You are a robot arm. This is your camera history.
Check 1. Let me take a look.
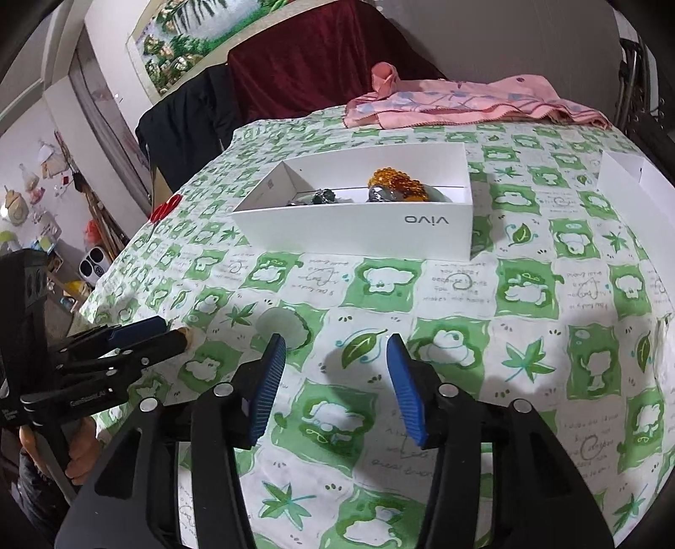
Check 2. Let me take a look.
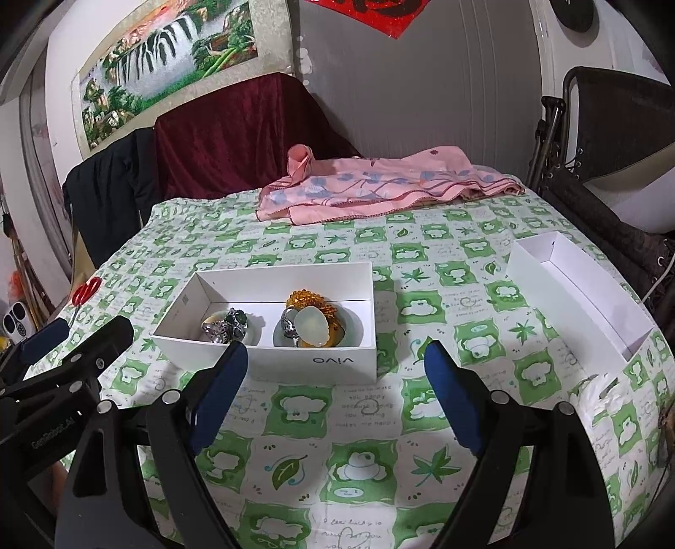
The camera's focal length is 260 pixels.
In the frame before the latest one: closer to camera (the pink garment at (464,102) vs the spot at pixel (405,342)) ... the spot at pixel (405,342)
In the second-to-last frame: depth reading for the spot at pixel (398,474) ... 8.8 cm
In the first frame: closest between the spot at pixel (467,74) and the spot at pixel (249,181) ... the spot at pixel (249,181)
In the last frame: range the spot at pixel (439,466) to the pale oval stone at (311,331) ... 13.6 cm
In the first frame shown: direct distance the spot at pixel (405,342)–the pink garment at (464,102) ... 41.5 cm
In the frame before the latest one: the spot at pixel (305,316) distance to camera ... 16.4 cm
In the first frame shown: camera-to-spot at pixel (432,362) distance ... 11.9 cm
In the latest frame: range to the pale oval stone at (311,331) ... 19.8 cm
